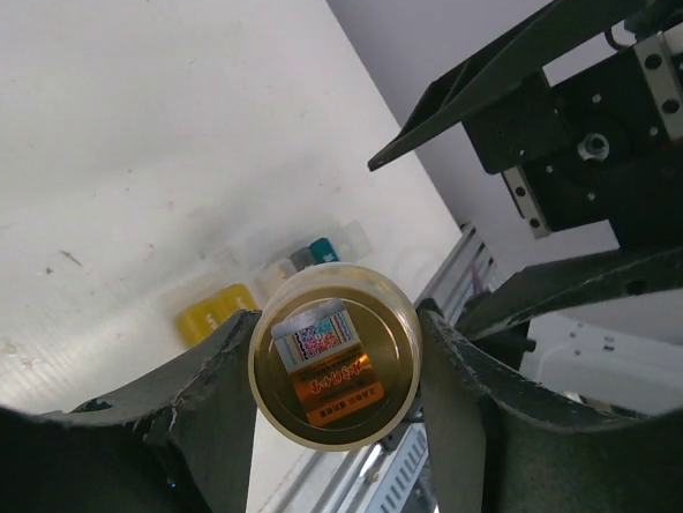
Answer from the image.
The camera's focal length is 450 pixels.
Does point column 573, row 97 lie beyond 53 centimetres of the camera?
No.
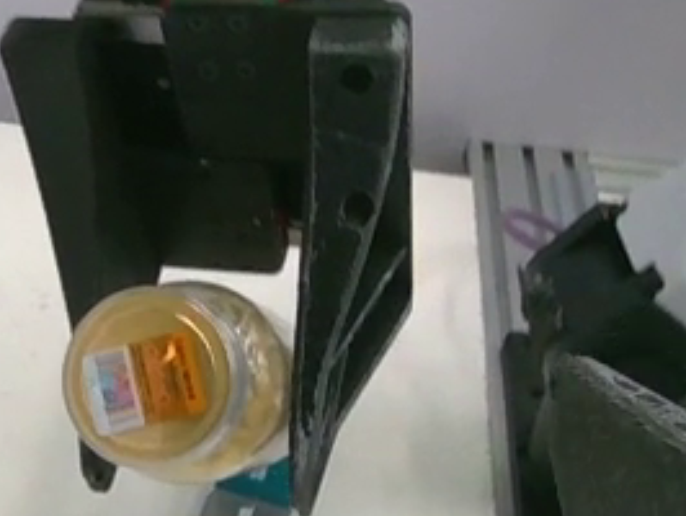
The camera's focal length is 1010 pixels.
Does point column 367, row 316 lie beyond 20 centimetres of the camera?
Yes.
